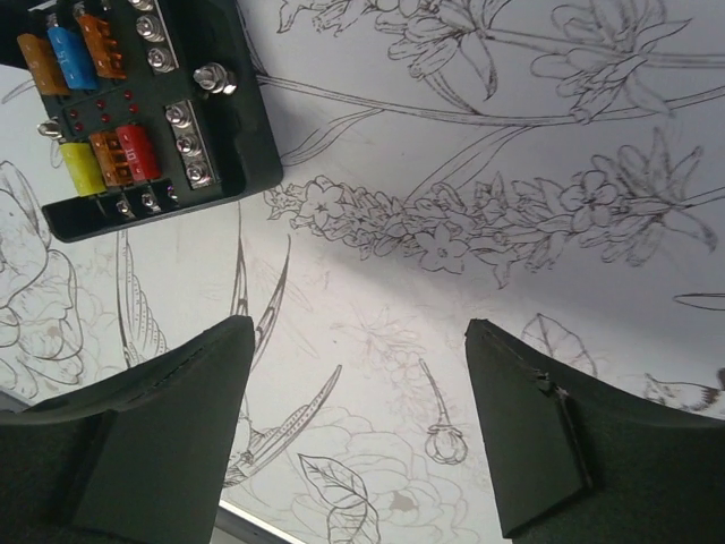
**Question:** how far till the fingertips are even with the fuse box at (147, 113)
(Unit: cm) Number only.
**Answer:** 6.3

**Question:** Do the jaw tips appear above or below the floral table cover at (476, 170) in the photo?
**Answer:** below

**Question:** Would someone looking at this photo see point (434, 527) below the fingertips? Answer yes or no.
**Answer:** yes

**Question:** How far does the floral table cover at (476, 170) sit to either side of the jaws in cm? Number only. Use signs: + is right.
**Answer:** 4.7

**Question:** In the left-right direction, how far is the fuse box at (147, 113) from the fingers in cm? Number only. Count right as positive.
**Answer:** -7.2

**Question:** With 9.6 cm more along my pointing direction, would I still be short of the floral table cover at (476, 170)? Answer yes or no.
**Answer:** no

